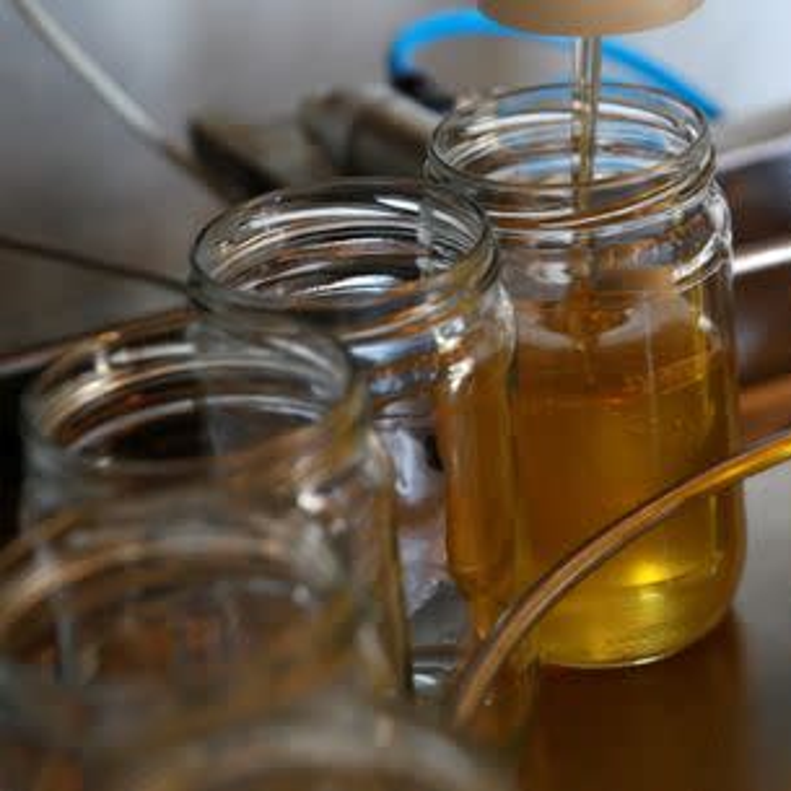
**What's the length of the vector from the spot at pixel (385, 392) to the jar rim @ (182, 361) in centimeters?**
5.8

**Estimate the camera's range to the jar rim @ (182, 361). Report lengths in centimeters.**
74.9

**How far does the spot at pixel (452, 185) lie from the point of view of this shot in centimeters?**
80.6

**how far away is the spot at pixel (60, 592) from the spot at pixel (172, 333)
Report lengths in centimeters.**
8.5

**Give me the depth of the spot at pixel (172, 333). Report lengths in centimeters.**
75.0

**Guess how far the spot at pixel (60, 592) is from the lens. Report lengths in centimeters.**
69.4

